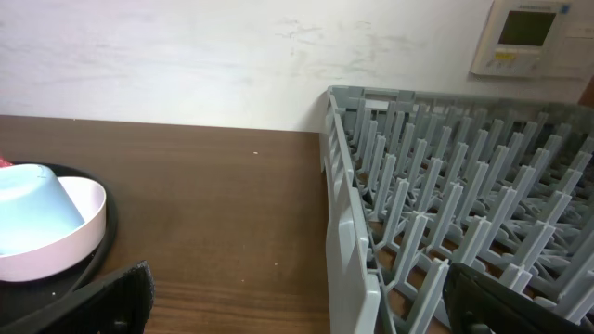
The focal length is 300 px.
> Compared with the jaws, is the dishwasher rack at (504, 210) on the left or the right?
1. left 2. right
2. right
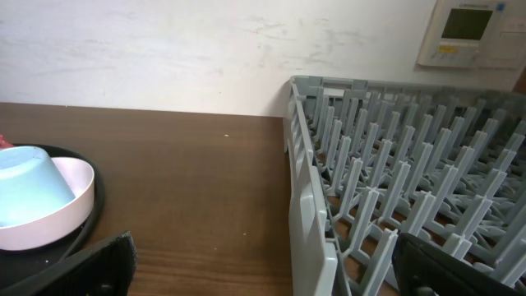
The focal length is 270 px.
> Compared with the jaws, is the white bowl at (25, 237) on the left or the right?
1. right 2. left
2. left
